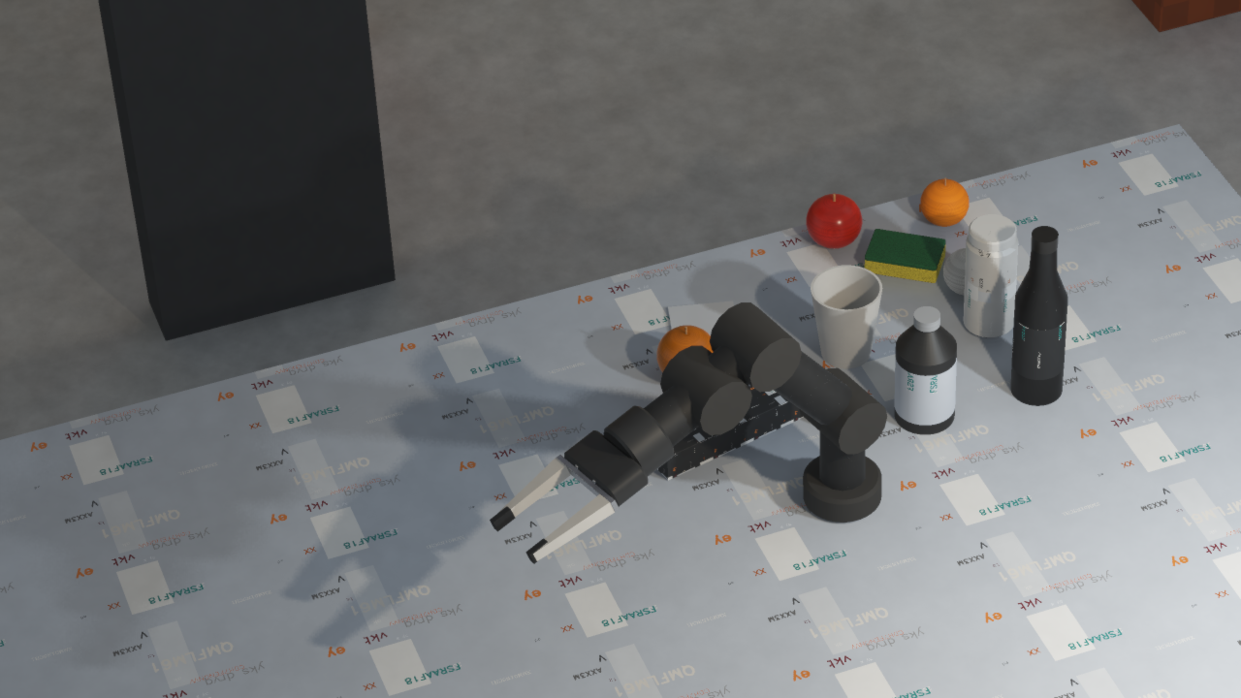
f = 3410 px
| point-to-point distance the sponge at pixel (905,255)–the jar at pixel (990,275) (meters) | 0.18 |
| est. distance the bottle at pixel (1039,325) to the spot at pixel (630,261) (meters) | 1.58 |
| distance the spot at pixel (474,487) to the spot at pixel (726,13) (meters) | 2.15 |
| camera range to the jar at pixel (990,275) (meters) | 3.96 |
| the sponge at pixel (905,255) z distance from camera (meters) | 4.12 |
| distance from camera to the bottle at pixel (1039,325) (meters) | 3.86 |
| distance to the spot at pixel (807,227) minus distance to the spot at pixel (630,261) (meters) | -1.21 |
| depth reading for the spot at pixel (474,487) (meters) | 3.87 |
